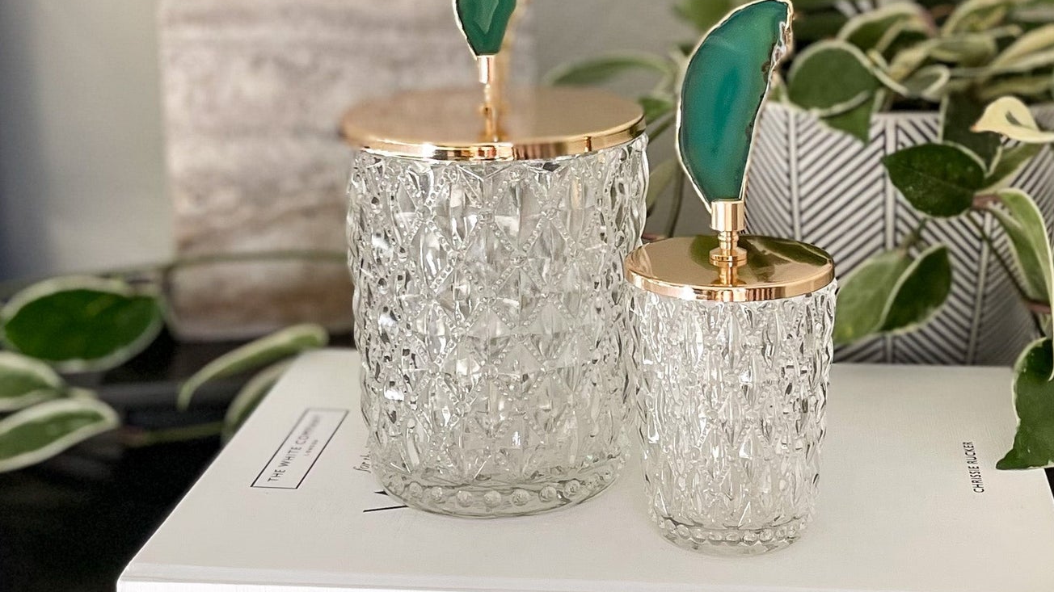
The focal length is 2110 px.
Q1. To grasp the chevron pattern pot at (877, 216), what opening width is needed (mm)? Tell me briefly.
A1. 120 millimeters

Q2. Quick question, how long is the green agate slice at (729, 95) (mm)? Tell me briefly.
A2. Estimated 55 millimeters.

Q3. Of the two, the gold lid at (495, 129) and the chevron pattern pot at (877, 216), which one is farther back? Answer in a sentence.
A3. The chevron pattern pot is farther.

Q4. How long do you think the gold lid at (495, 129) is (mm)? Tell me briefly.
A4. About 87 millimeters.

